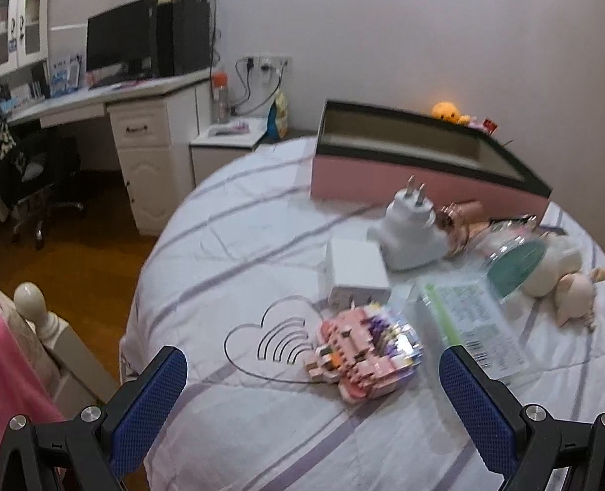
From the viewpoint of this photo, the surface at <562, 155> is 1239 mm away.
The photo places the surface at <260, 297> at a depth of 197 mm.
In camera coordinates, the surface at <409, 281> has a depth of 217 mm.
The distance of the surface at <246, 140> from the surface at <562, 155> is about 1750 mm.
